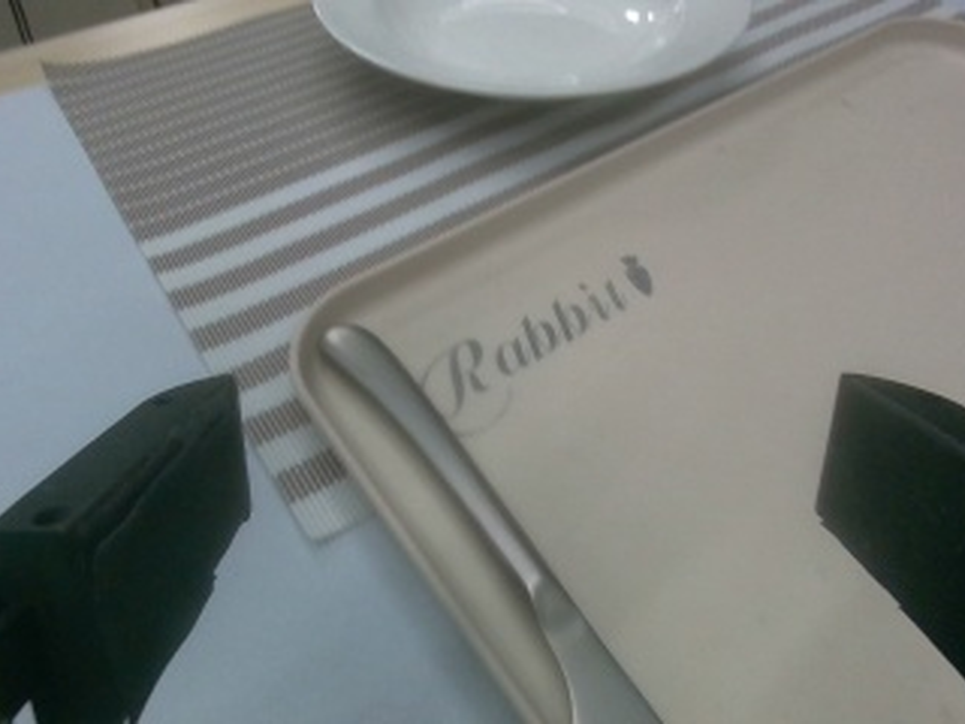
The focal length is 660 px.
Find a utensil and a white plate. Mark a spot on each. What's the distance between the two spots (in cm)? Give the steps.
Utensil: pixel (348, 351), depth ≈ 21.5 cm
White plate: pixel (514, 49), depth ≈ 33.0 cm
Offset across the image ≈ 16.7 cm
Depth offset = 33.0 - 21.5 = 11.5 cm
Distance = √(offset across the image² + depth offset²) = √(16.7² + 11.5²) = 20.3 cm
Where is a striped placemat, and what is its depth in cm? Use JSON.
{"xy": [287, 164], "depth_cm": 28.3}
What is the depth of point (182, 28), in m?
0.36
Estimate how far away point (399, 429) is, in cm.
19.9
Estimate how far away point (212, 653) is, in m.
0.16
